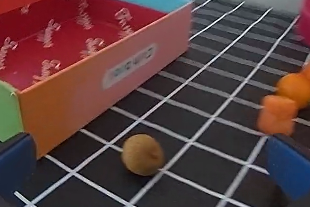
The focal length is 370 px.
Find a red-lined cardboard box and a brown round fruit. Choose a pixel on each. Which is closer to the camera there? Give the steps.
Red-lined cardboard box: at (59, 55), depth ≈ 37.1 cm
Brown round fruit: at (144, 154), depth ≈ 22.0 cm
Comparison: 22.0 < 37.1
Answer: brown round fruit
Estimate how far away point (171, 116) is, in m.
0.29
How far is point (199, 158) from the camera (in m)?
0.25
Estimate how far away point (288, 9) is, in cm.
56.6
